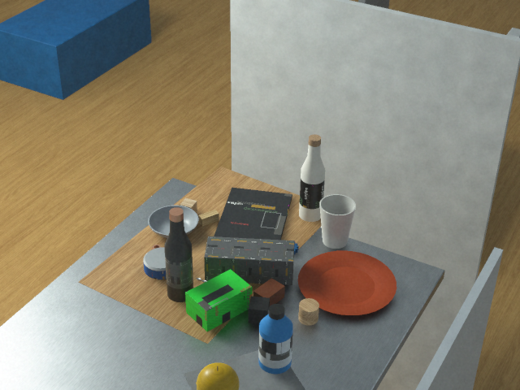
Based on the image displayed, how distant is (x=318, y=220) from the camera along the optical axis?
224.2 centimetres

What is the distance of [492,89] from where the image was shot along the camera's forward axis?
215.6cm

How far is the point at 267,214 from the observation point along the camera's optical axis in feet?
7.355

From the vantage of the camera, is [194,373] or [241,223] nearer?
[194,373]

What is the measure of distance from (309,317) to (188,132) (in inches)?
96.07

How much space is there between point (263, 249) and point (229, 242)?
0.083 m

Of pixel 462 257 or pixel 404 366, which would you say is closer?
pixel 462 257

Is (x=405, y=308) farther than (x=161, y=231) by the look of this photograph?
No

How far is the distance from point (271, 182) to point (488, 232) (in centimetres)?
133.0

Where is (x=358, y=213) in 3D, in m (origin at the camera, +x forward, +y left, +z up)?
(2.564, -0.287, -0.053)

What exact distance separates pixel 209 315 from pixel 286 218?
1.456 ft

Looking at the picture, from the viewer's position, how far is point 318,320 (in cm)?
194.3

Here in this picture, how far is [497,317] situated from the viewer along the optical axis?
3.216 m

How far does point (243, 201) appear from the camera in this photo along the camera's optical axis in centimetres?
228.7

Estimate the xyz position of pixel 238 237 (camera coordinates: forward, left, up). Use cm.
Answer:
(216.4, 5.3, -10.4)

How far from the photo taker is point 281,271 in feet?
6.608

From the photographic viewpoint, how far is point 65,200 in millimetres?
3781

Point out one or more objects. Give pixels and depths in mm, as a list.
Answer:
- cup (336, 219): 2085 mm
- box (218, 300): 1900 mm
